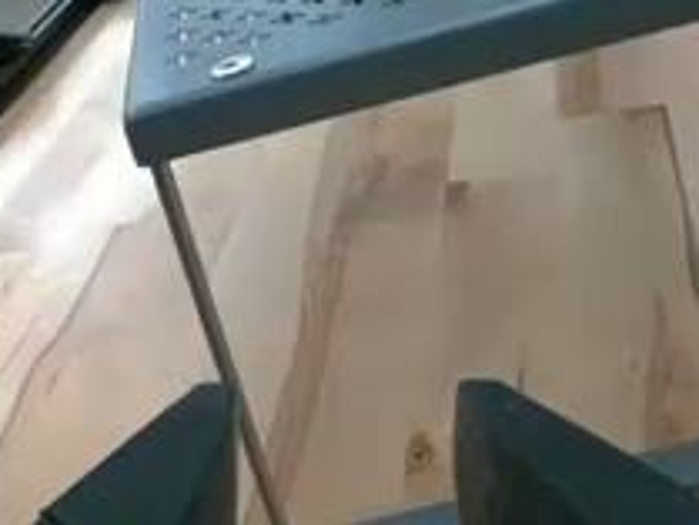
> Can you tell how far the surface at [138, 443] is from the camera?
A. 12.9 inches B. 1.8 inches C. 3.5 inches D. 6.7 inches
C
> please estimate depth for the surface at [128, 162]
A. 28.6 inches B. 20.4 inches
B
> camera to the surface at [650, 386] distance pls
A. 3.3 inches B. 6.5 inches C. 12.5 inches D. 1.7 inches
C
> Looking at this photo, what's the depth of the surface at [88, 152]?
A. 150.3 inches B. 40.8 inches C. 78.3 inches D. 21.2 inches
D
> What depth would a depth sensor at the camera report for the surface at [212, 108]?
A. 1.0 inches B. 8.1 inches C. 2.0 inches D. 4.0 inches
B
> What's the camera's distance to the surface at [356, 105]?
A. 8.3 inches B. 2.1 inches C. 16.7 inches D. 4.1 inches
A
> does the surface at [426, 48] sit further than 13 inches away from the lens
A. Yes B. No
B
